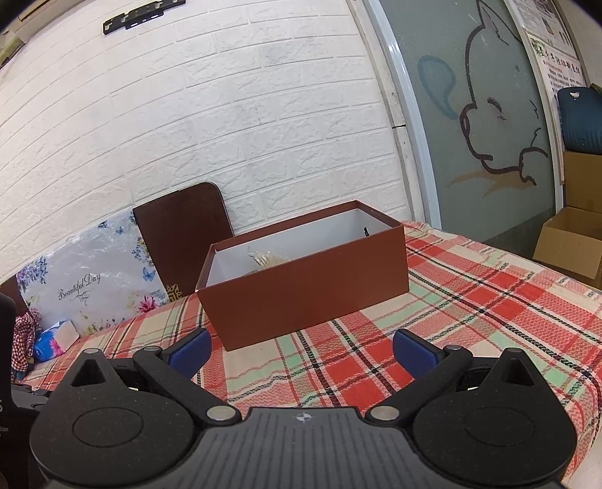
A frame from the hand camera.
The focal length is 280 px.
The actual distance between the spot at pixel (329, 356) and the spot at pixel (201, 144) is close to 21.4 inches.
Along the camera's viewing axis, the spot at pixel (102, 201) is 21.4 inches out.
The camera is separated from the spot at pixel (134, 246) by 22.6 inches.
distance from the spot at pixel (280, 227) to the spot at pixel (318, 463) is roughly 19.1 inches
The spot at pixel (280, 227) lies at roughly 20.2 inches from the camera.
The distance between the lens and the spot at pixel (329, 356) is 12.3 inches.
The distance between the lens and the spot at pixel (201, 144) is 22.8 inches.
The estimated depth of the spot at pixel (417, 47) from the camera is 23.7 inches.
